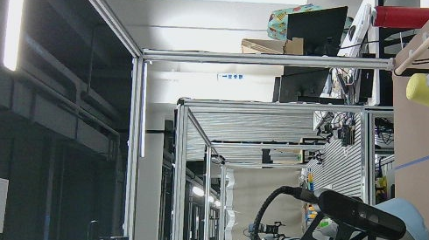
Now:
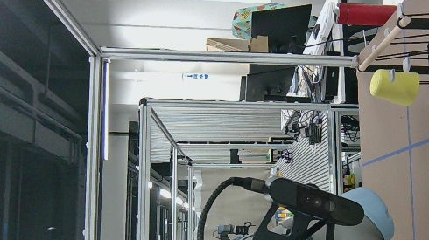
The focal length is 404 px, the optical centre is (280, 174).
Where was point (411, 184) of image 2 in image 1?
out of view
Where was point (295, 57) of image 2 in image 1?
[330, 59]
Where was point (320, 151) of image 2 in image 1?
[353, 153]
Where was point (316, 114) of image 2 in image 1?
[349, 116]
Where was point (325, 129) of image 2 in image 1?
[358, 131]
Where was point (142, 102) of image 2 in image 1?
[179, 102]
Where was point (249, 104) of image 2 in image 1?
[283, 105]
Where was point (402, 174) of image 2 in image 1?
out of view
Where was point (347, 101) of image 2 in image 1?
[381, 103]
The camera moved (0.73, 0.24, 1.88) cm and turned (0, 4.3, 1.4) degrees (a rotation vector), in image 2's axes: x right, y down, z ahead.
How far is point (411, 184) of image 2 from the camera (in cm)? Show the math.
Same point in image 1: out of view, so can't triangulate
Depth: about 104.9 cm
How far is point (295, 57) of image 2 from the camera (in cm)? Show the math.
Same point in image 1: (330, 59)
Lens distortion: small
With the camera's turn undone = (330, 59) rotated by (0, -4.3, -1.4) degrees = (297, 59)
Parallax in x = 297 - 295 = 2 px, too small to triangulate
Depth: about 143.8 cm
